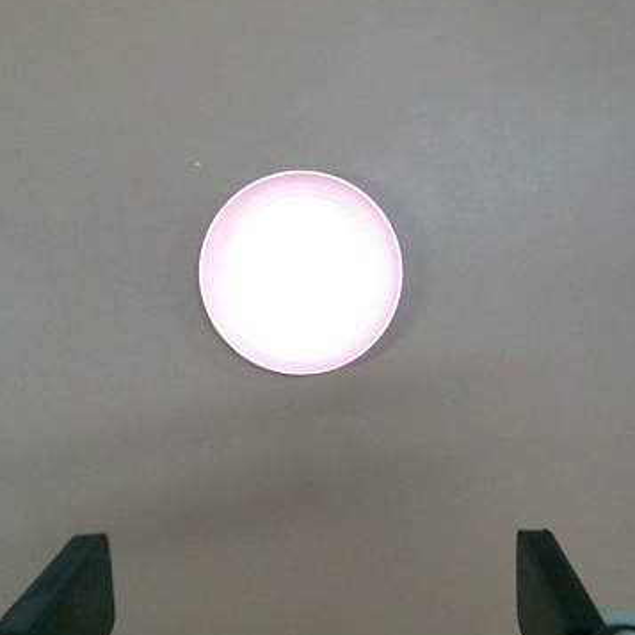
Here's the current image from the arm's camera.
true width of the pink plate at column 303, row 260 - 20 cm
